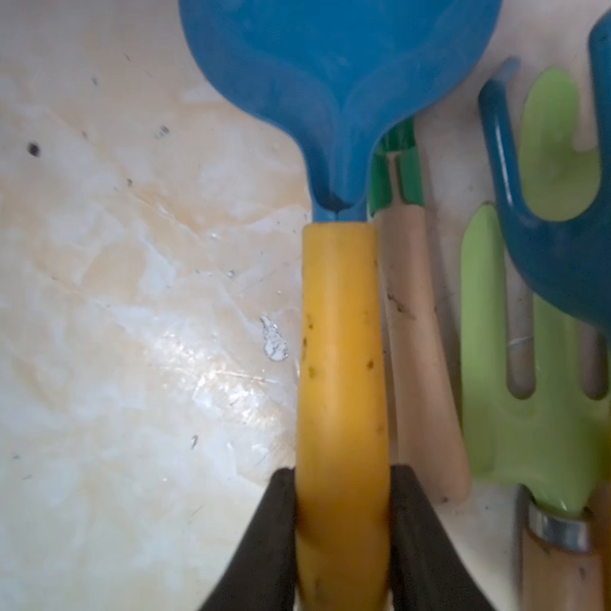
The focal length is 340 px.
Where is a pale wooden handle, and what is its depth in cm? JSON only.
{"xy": [429, 434], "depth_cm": 10.4}
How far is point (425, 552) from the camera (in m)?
0.065
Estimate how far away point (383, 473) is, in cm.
7.3
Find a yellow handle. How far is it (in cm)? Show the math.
Location: (341, 423)
Edges: (297, 416), (386, 416)
Apparent span = 386 - 297 = 89 px
Actual span ≈ 2.0 cm
Distance = focal length · actual span / apparent span = 340 · 2.0 / 89 = 7.6 cm
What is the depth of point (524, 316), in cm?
12.8
